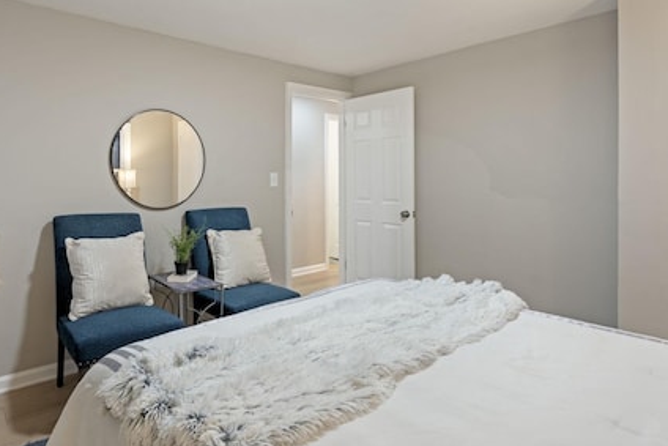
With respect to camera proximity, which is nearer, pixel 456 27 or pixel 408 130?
pixel 456 27

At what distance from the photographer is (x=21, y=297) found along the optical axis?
2.37 meters

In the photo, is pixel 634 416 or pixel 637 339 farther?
pixel 637 339

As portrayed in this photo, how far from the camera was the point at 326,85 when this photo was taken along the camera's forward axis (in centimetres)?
412

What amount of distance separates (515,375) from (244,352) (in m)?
0.81

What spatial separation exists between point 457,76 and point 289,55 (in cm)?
138

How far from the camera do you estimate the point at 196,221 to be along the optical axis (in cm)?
306

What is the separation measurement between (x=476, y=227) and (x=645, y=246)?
3.81 feet

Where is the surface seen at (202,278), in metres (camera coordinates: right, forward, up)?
(-0.89, 2.87, -0.36)

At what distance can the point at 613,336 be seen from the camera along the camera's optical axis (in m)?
1.82

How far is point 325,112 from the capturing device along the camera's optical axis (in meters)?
5.79

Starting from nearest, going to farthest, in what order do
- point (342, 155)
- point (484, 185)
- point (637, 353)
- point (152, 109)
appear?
1. point (637, 353)
2. point (152, 109)
3. point (484, 185)
4. point (342, 155)

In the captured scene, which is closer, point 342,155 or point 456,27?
point 456,27

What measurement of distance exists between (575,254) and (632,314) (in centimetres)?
61

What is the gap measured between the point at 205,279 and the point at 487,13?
248 centimetres

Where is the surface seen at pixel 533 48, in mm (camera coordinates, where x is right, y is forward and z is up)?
(1384, 3237, 1254)

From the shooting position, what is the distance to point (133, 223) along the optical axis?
266 centimetres

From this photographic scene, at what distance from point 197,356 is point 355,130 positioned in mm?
3190

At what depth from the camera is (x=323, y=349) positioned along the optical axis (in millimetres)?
1452

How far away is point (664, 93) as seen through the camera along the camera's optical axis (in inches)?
97.5

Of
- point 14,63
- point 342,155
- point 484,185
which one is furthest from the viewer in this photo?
point 342,155

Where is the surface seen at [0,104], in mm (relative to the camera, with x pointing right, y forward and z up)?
(-1903, 2190, 670)

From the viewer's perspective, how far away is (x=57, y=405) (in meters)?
2.27
